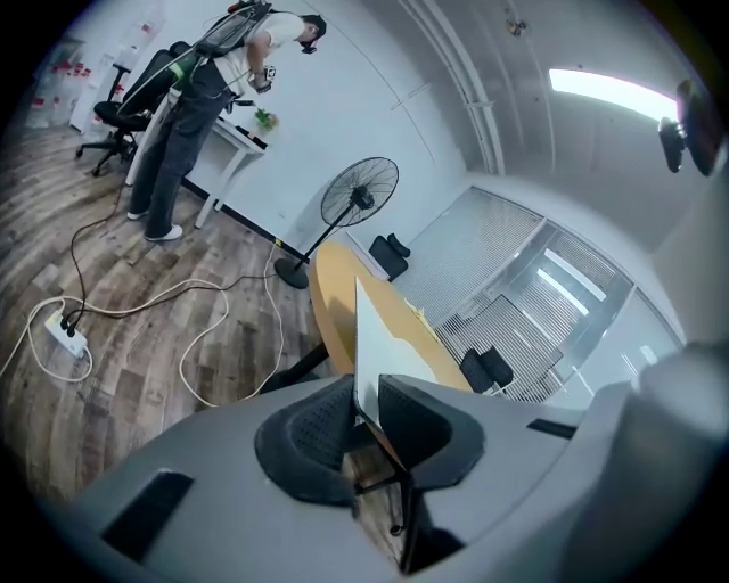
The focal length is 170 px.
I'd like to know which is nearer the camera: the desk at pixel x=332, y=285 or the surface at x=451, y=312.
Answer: desk at pixel x=332, y=285
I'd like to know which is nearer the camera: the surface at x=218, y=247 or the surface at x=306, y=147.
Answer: surface at x=218, y=247
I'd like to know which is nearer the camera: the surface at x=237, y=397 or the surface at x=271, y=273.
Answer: surface at x=237, y=397
